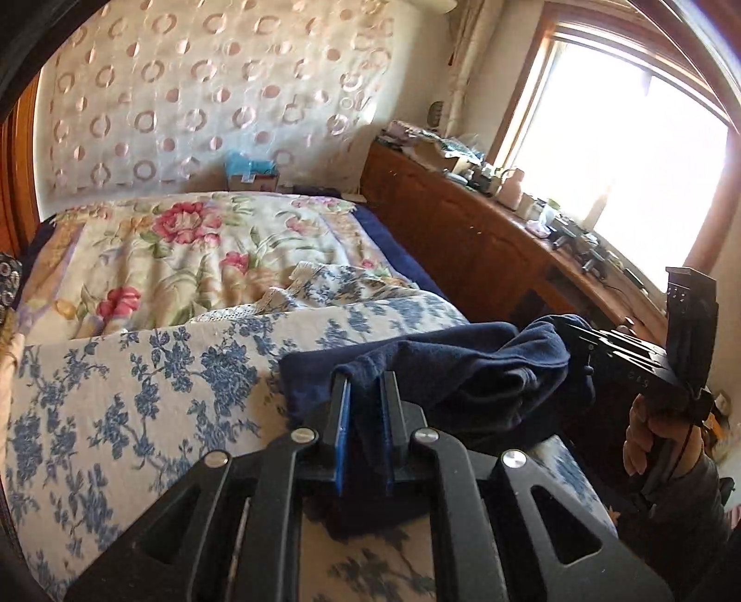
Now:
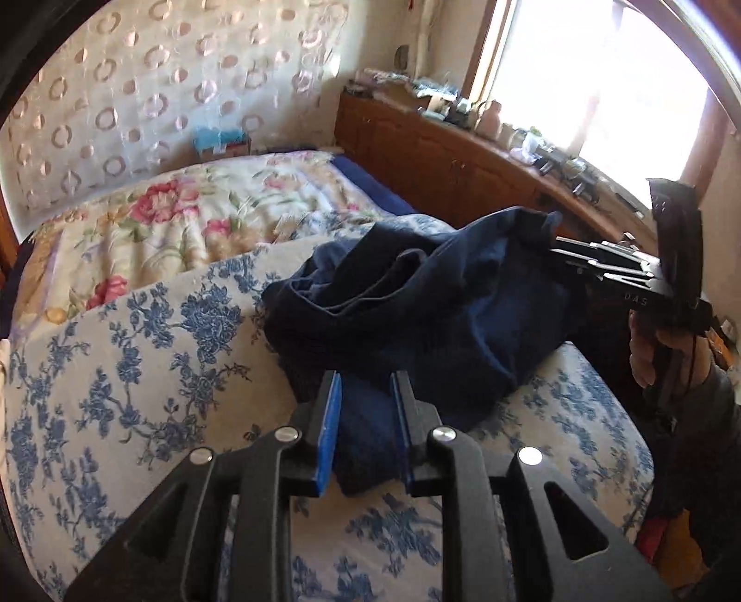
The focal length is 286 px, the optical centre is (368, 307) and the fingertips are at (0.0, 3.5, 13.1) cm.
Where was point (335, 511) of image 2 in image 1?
[320, 554]
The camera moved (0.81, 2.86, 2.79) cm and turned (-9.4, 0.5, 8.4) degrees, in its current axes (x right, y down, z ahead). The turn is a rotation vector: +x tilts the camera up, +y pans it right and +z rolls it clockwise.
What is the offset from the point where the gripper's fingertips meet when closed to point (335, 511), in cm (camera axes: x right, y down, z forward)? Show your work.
Match in image 1: (320, 554)
Lens distortion: too large to triangulate
Estimated depth ≈ 13.1 cm
Right of the camera ≈ -1.9 cm
Down from the camera ≈ 11.6 cm
Offset = (right, down, depth) − fingertips = (-1.9, 11.6, 13.1) − (0.0, 3.5, 13.1) = (-1.9, 8.1, 0.0) cm
Between the fingers? no
